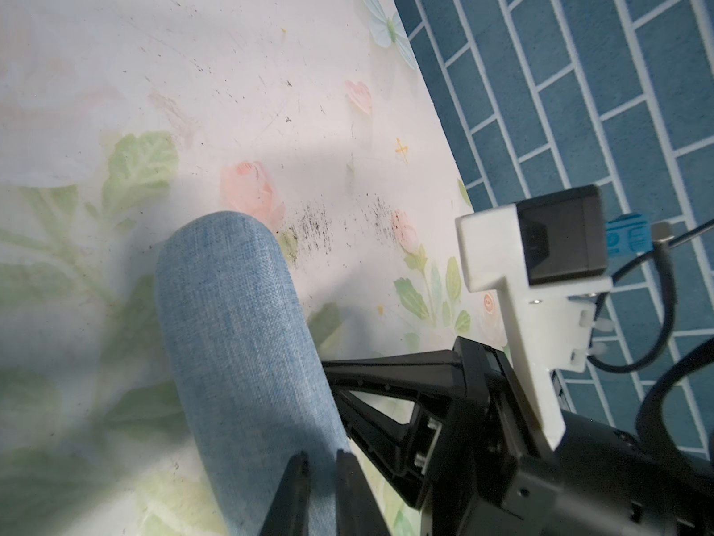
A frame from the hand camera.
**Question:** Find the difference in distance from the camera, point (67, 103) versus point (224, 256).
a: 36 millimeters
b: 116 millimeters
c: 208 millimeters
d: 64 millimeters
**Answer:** a

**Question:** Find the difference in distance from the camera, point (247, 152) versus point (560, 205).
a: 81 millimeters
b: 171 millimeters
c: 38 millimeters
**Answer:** a

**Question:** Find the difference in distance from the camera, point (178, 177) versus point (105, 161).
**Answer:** 23 millimeters

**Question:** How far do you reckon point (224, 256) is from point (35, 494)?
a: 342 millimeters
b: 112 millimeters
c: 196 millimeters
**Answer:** b

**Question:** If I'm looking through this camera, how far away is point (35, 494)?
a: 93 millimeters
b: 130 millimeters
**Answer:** a

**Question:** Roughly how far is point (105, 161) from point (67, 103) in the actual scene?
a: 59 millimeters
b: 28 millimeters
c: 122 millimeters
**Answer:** b

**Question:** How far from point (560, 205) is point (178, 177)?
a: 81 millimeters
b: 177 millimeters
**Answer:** b

